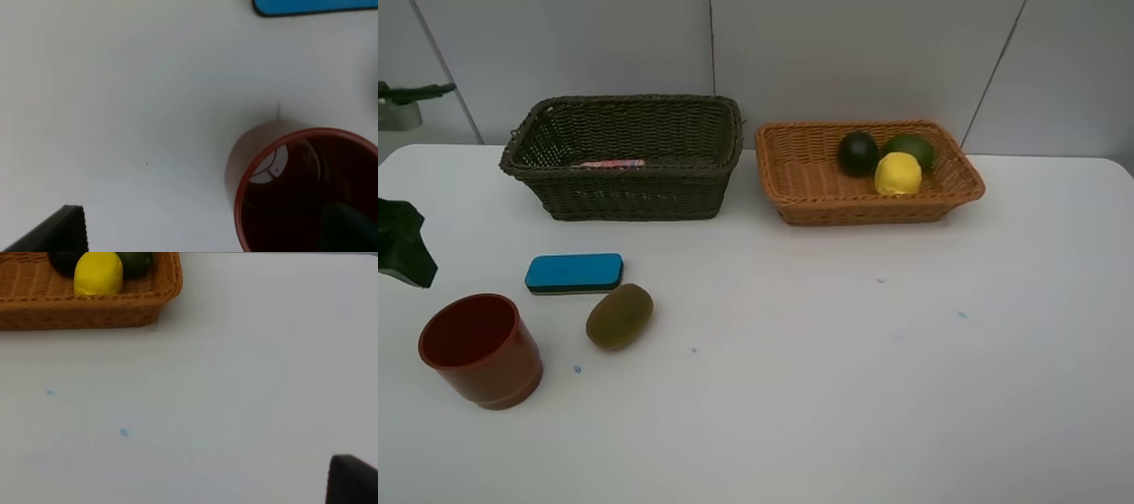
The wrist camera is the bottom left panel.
Relative to the jaws, the side-to-side position of the orange basket at pixel (55,314) is 11.1 centimetres left.
From the look of it, the orange basket at pixel (55,314) is 50.5 centimetres from the camera.
